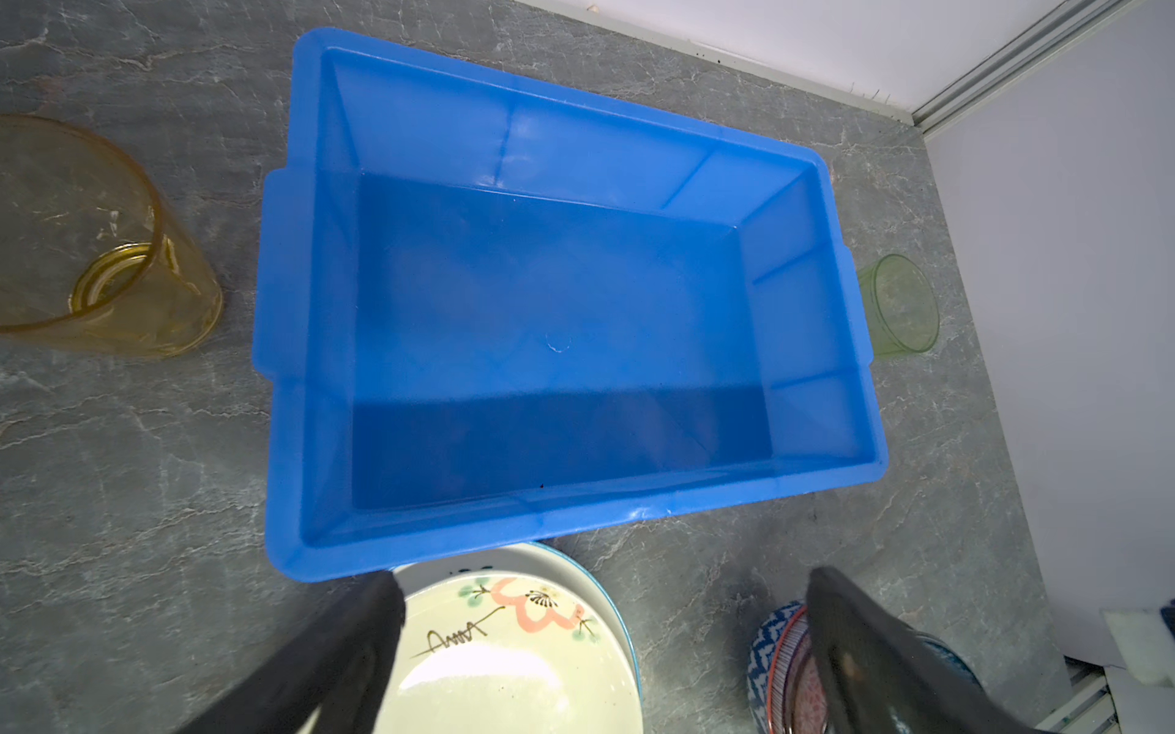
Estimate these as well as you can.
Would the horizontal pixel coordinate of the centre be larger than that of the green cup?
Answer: no
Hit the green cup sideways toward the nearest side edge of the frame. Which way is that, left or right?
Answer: right
